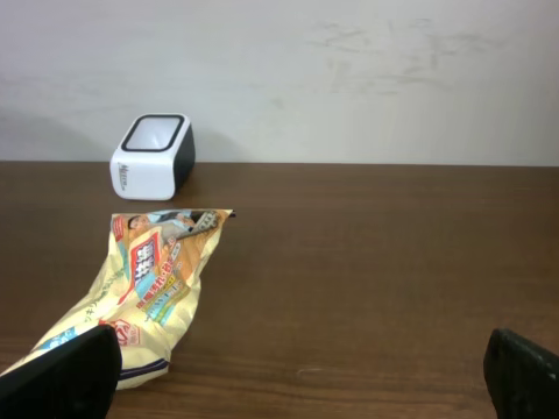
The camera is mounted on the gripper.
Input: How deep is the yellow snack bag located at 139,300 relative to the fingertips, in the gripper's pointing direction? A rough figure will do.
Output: 18 cm.
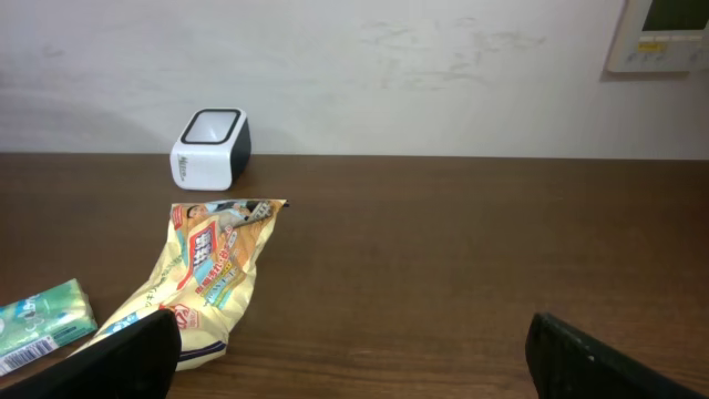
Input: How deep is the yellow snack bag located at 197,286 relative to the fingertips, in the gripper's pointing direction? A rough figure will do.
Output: 18 cm.
